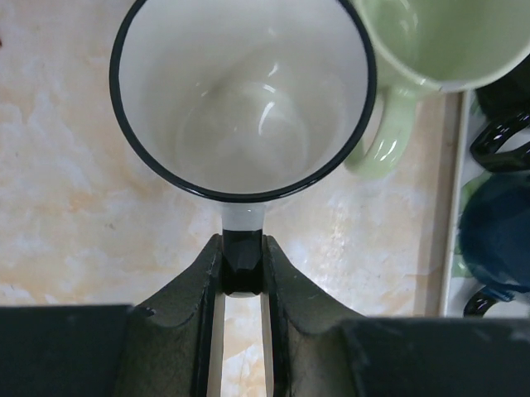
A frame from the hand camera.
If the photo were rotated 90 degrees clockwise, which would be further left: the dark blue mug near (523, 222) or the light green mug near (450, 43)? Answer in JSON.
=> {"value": "the dark blue mug"}
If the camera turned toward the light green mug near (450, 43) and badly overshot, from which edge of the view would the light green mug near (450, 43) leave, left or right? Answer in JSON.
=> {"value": "left"}
